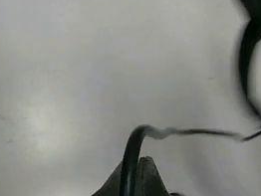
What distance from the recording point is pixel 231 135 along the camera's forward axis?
1.661 ft

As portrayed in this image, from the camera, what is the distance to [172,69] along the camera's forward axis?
0.534 metres

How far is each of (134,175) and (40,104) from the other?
37.2 centimetres

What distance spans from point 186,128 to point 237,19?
0.693 feet

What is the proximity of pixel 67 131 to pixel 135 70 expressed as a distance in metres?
0.125

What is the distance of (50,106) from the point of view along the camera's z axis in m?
0.475

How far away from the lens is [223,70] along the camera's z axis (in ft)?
1.803

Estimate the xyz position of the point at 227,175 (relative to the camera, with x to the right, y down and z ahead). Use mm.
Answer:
(122, 97, 480)

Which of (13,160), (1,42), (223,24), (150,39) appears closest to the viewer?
(13,160)

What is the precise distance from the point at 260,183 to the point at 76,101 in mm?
254

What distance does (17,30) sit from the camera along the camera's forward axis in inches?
20.17

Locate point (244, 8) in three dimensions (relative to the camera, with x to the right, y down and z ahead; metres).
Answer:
(0.100, -0.078, 0.338)

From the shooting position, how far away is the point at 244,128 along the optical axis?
1.691 feet

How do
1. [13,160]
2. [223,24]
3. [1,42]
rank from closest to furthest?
[13,160] → [1,42] → [223,24]

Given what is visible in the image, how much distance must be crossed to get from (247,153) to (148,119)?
0.136 metres

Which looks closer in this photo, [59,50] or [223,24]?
[59,50]

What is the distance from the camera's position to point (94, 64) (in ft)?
1.680

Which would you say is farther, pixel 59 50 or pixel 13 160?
pixel 59 50

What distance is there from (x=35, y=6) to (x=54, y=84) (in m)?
0.119

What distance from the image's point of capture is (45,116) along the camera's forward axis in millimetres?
468

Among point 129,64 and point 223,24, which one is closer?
point 129,64

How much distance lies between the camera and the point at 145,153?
1.547ft

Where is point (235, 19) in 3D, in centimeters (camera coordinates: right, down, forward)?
(16.2, -12.1, 59.7)
